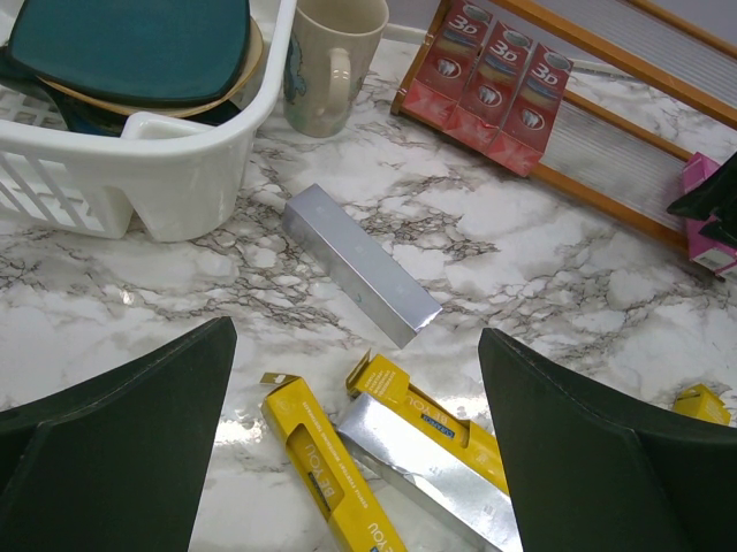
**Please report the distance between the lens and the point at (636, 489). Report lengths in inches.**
2.4 inches or so.

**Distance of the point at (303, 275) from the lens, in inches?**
Roughly 16.9 inches from the viewpoint.

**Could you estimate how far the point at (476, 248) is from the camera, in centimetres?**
Maybe 49.8 centimetres.

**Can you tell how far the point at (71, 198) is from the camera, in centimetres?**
Somewhere near 32.0 centimetres.

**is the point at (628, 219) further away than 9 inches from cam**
yes

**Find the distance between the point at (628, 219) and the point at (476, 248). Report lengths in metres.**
Best guess: 0.209 metres.

